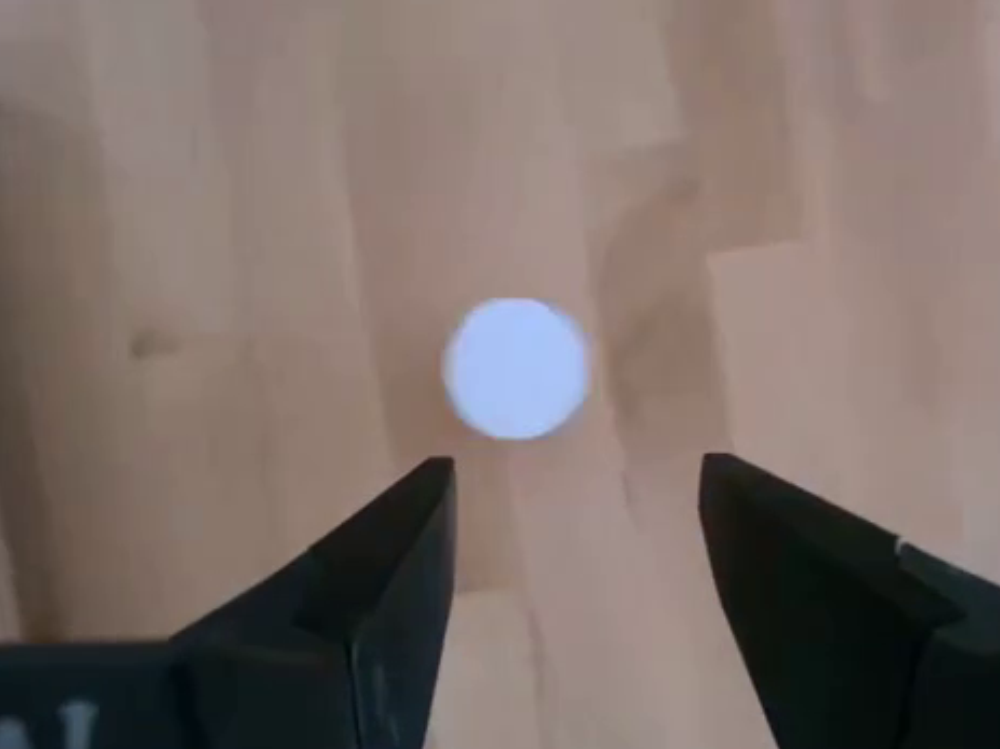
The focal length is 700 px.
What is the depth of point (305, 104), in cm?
28.2
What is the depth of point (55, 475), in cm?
27.5
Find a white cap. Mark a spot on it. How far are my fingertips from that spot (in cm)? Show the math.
Where the fingertips would meet: pixel (584, 494), depth ≈ 10.9 cm
White cap: pixel (517, 372), depth ≈ 21.9 cm
Ahead = object depth - fingertip depth = 21.9 - 10.9 = 11.0 cm
Right of the fingertips ≈ -1.0 cm
Down from the fingertips ≈ -1.9 cm
Straight-line distance = sqrt(ahead^2 + right^2 + down^2) = sqrt(11.0^2 + (-1.0)^2 + (-1.9)^2) = 11.2 cm
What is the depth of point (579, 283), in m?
0.290
